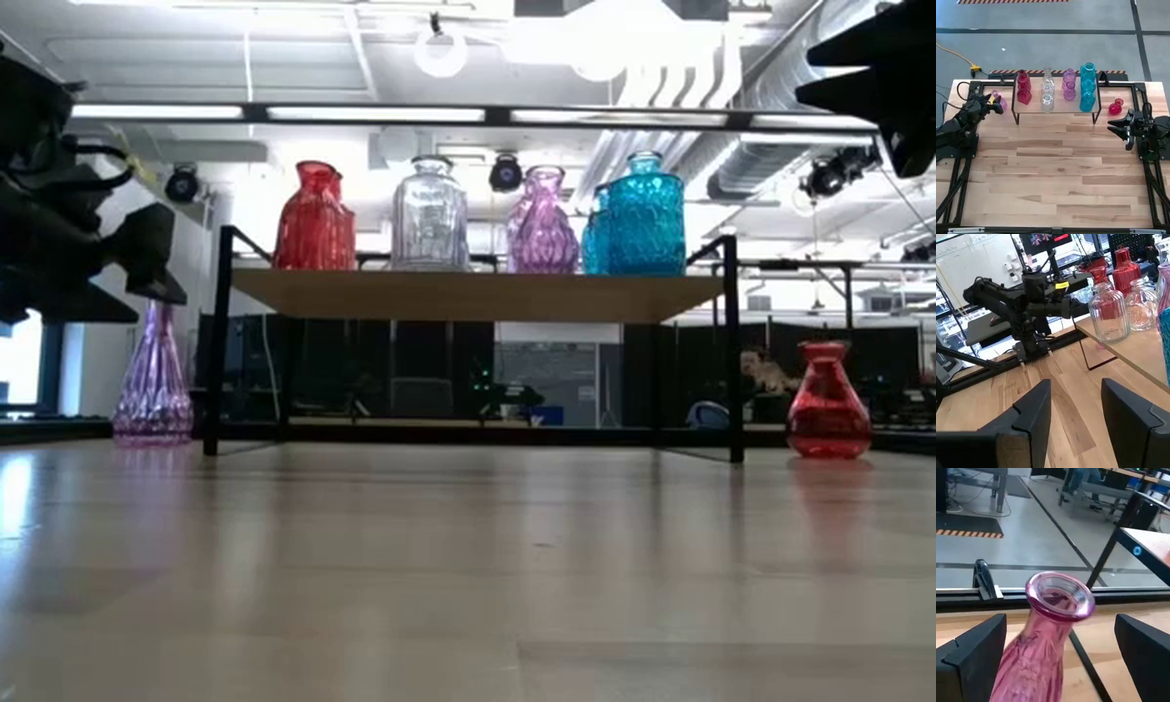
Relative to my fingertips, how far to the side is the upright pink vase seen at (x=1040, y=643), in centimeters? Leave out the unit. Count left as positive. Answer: 1.2
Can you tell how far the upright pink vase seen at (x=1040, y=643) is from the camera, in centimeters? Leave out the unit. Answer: 10.5
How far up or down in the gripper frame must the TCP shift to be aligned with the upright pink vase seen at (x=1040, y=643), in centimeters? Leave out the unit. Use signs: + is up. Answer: -0.7
